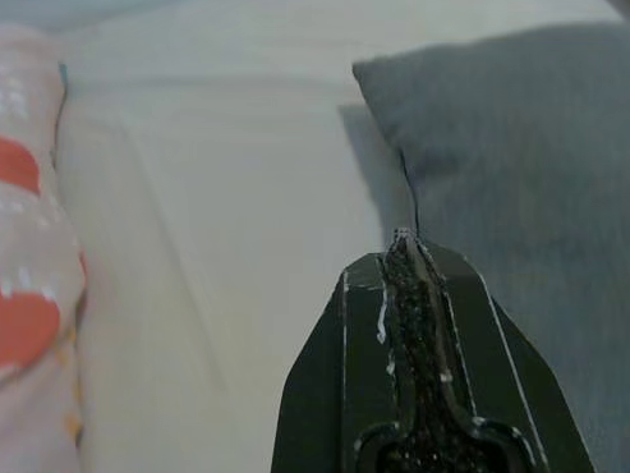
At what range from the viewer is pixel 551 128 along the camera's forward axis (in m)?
0.293

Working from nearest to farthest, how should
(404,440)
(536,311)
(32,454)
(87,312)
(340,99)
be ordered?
1. (404,440)
2. (536,311)
3. (32,454)
4. (87,312)
5. (340,99)

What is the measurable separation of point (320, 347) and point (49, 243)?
385 millimetres

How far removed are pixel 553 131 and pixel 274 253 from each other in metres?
0.229

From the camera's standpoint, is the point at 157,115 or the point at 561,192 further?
the point at 157,115

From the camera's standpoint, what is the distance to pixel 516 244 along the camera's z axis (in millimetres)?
267

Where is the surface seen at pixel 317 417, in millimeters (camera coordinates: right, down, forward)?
(0, 22, 64)

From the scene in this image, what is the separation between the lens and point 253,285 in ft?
1.343

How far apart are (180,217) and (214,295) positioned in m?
0.093

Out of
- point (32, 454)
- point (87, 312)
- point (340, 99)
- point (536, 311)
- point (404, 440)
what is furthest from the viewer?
point (340, 99)

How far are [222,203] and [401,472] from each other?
420 millimetres

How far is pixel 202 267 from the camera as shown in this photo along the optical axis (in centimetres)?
42.8

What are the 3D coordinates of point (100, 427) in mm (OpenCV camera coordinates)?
(-143, 128, 362)

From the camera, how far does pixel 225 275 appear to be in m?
0.420

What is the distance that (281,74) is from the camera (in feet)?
1.918

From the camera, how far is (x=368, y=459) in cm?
5.8

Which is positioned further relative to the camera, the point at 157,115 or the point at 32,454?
the point at 157,115

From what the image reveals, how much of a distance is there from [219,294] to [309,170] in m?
0.141

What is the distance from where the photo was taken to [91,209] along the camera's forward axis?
0.492 metres

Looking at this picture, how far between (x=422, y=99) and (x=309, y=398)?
334 mm

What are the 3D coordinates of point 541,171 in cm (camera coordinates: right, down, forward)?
(12.5, -3.6, 27.9)

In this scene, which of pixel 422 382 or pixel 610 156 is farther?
pixel 610 156

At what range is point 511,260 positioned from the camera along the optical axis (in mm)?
265
